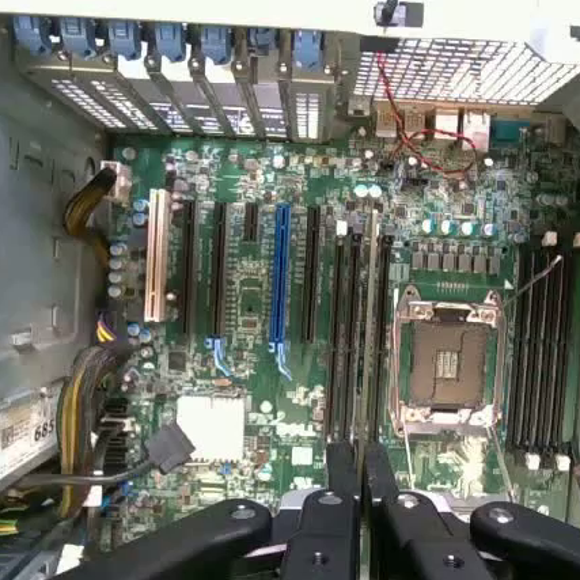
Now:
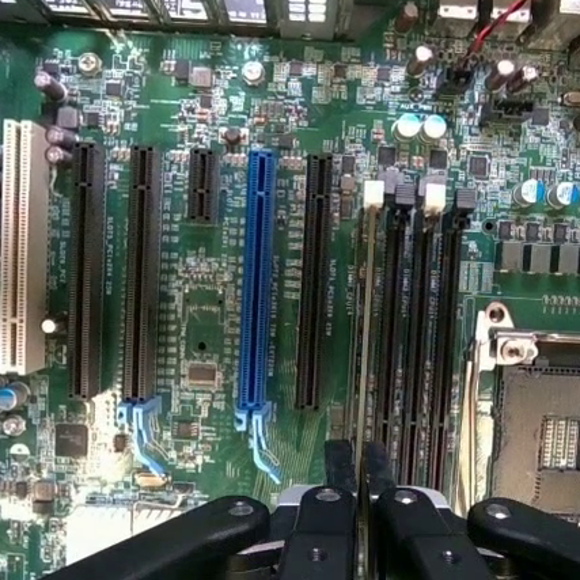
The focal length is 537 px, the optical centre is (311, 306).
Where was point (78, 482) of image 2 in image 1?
[180, 384]
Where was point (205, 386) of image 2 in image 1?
[251, 331]
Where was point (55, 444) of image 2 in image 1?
[168, 363]
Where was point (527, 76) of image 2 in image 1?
[423, 166]
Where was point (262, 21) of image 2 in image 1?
[284, 134]
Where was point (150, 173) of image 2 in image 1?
[224, 215]
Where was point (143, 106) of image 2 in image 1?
[219, 179]
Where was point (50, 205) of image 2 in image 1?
[169, 232]
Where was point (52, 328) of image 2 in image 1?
[172, 297]
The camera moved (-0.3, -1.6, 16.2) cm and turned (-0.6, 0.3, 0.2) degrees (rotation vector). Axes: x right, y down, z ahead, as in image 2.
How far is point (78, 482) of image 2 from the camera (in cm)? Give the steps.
Match in image 1: (180, 384)
Lens distortion: small
Without the rotation = (180, 384) rotated by (0.6, -0.3, -0.2) degrees = (177, 379)
Shift in y = 379 - 482 = -103 px
Pixels from centre = 379 - 306 = 73 px
Depth = (focal length * move down - pixels from centre * move ahead) / shift = (537 * (-1.6) - 73 * 16.2) / (-103) = (-859.2 - 1182.6) / (-103) = -2041.8 / (-103) = 19.8 cm
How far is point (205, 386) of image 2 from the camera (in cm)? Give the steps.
Match in image 1: (251, 331)
Lens distortion: small
Without the rotation = (251, 331) rotated by (0.6, -0.3, -0.2) degrees = (248, 326)
Shift in y = 326 - 386 = -60 px
Pixels from centre = 326 - 306 = 20 px
Depth = (focal length * move down - pixels from centre * move ahead) / shift = (537 * (-1.6) - 20 * 16.2) / (-60) = (-859.2 - 324) / (-60) = -1183.2 / (-60) = 19.7 cm
